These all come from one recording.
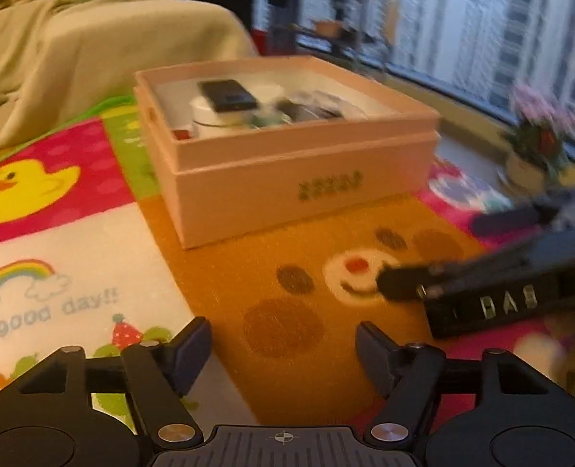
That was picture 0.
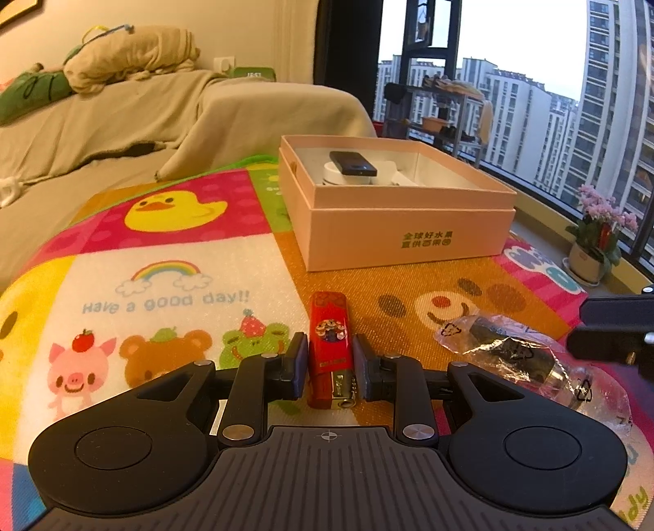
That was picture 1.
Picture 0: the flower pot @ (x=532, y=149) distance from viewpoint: 54 inches
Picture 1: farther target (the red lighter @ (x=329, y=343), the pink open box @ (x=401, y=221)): the pink open box
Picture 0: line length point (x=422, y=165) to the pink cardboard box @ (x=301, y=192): 4 inches
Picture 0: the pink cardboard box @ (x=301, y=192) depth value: 9 inches
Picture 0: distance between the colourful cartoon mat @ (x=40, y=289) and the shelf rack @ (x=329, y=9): 113 inches
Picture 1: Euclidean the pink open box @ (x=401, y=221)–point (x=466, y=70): 108 inches
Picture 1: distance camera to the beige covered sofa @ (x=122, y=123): 30 inches
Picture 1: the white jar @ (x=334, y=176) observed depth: 13 inches
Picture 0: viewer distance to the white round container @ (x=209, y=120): 12 inches
